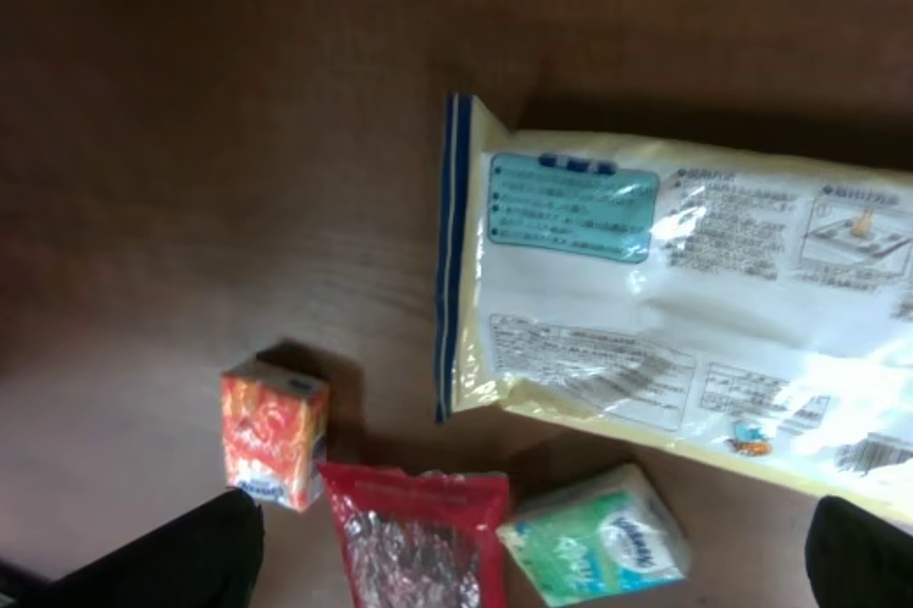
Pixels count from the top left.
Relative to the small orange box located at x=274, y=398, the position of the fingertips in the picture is lower.
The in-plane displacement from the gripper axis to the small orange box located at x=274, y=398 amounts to 0.134 m left and 0.089 m down.
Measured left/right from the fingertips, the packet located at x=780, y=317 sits 0.084 m right.
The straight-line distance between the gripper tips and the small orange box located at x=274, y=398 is 0.238 m.
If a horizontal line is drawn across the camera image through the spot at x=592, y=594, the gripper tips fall above it.
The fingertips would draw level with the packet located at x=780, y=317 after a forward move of 0.104 m.
